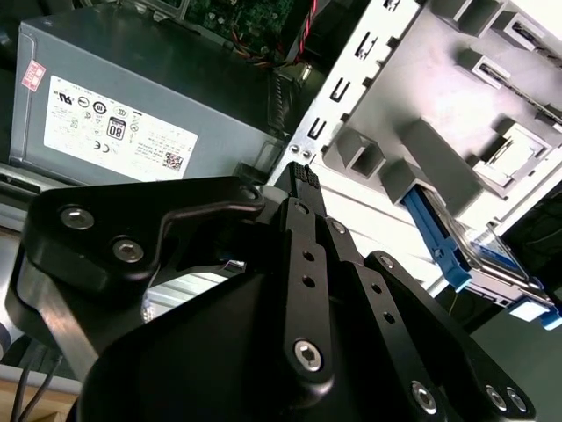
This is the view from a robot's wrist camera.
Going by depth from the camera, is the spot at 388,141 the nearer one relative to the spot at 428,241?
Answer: no
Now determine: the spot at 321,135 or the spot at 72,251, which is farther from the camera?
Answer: the spot at 321,135
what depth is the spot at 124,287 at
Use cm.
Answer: 6.7 centimeters
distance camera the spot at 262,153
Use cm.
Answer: 20.1 centimeters
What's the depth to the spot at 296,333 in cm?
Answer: 6.7 centimeters
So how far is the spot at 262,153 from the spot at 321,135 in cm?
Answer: 3.9 centimeters
